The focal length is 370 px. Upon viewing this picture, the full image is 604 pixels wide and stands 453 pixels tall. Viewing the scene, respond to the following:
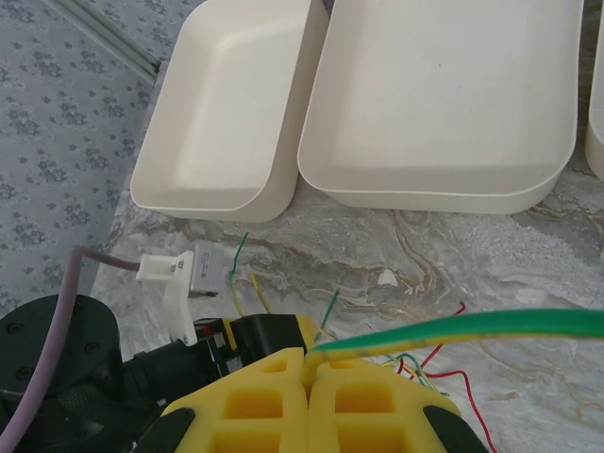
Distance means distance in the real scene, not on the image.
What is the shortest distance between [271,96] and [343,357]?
542 millimetres

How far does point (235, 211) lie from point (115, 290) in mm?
311

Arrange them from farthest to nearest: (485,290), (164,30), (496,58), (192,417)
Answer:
(164,30) → (496,58) → (485,290) → (192,417)

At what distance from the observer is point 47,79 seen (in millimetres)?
639

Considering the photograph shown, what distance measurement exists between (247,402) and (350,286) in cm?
35.2

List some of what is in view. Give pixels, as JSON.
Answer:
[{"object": "green-and-yellow cable", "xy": [453, 329]}]

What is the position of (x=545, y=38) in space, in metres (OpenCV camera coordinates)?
(0.258, -0.202, 0.389)

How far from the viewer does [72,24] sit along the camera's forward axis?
673mm

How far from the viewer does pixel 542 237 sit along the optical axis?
13.43 inches

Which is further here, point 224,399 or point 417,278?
point 417,278

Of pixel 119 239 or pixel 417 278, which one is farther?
pixel 119 239

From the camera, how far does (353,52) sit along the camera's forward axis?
0.493 meters

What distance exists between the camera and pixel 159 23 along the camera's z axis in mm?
690

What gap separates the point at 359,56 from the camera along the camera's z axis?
19.58 inches

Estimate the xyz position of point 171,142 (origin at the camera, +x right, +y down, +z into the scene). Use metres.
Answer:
(-0.214, -0.136, 0.595)

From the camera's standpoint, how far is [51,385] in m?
0.164

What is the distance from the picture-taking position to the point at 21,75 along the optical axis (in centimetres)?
60.5

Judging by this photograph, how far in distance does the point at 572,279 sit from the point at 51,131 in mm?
786
